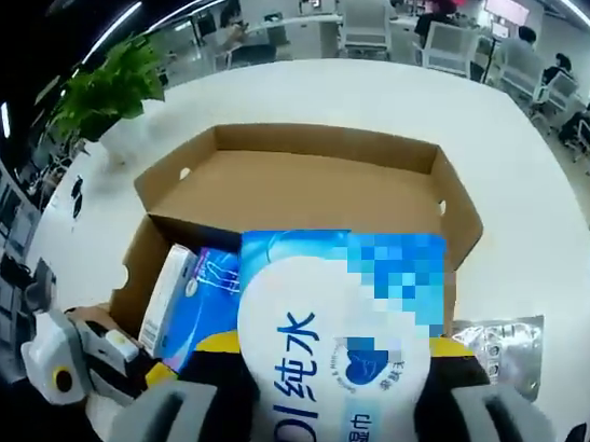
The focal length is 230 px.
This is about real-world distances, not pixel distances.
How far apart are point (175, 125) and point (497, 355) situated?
80.0 centimetres

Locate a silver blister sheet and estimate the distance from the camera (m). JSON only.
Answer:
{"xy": [498, 344], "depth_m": 0.141}

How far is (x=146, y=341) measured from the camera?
15.7 centimetres

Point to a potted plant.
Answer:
[115,85]

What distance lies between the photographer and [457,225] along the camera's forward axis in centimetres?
13.1

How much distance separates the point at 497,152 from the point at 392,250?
436mm

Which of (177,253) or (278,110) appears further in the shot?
(278,110)

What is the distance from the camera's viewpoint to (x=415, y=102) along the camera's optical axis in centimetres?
40.7

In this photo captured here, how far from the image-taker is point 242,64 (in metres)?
2.269

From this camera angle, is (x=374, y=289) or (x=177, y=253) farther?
(x=177, y=253)

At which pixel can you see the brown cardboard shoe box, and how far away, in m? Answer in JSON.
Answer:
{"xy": [298, 193], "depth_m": 0.207}

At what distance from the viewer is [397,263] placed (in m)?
0.077

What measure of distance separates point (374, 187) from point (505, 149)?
0.376m

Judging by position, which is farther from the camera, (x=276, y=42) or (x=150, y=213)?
(x=276, y=42)

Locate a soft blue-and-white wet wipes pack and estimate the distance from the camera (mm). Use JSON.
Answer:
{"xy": [335, 297], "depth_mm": 77}

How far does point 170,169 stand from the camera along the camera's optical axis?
0.236 metres

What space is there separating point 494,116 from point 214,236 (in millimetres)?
663

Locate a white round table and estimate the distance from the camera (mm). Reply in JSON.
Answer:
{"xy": [319, 91], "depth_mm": 480}

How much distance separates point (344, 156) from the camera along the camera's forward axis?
253mm

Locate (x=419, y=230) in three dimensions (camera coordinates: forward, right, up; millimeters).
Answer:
(158, 96, -6)

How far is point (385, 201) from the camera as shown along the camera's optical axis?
190mm

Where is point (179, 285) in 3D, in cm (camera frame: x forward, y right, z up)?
(18.6, -10.9, -5.7)

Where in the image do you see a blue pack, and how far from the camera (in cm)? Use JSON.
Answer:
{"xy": [206, 297], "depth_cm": 17.5}
